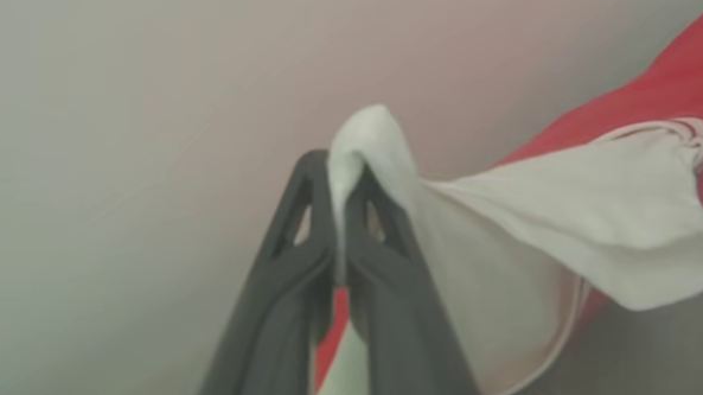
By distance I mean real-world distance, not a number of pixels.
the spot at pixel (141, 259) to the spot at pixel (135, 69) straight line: 14 centimetres
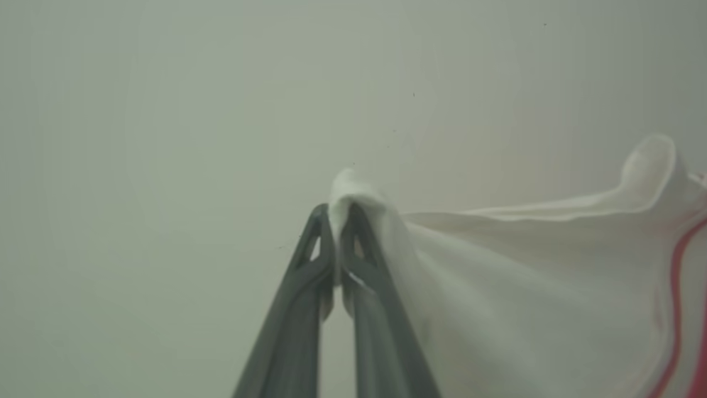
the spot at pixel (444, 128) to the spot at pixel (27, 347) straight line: 52 centimetres
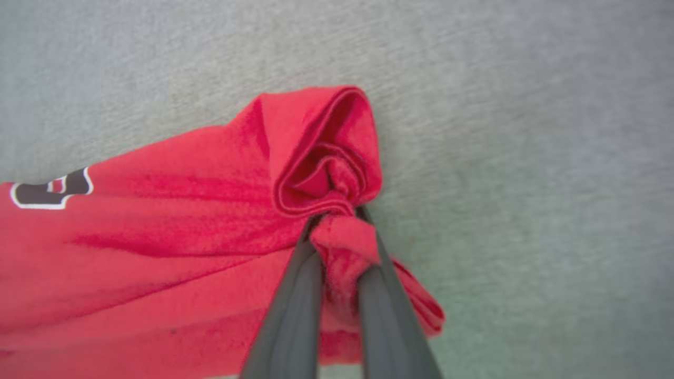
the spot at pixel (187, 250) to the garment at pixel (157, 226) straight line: 2 centimetres
